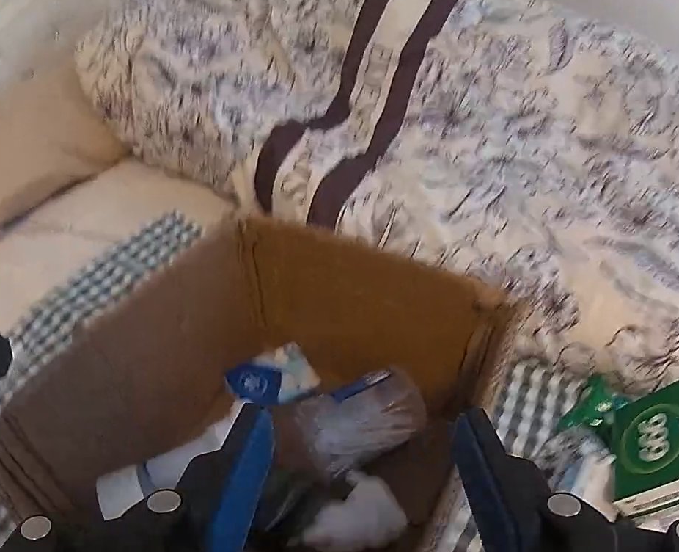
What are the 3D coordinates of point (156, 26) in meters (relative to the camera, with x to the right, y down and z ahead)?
(-0.320, -0.434, 0.653)

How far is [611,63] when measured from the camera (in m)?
0.552

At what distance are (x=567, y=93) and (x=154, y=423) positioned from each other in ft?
2.180

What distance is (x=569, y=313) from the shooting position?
1.265 feet

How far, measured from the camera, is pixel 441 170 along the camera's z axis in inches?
21.50

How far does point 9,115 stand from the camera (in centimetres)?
69.2

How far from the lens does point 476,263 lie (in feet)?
1.406

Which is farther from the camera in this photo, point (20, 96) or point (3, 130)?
point (20, 96)

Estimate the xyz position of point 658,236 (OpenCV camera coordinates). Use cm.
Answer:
(35.6, -4.9, 41.5)

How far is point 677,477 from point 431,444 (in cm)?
19.9

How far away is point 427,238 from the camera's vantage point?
451 millimetres

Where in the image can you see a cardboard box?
(292, 467)

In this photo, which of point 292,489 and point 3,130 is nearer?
point 292,489

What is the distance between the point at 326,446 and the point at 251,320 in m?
0.150

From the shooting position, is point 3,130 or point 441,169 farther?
point 3,130

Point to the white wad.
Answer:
[358,511]

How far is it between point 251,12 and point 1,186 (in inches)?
20.70

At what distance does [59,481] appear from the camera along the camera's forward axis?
23.2 centimetres

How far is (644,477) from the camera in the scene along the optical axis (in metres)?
0.249

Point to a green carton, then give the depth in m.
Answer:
(663, 456), 0.246 m
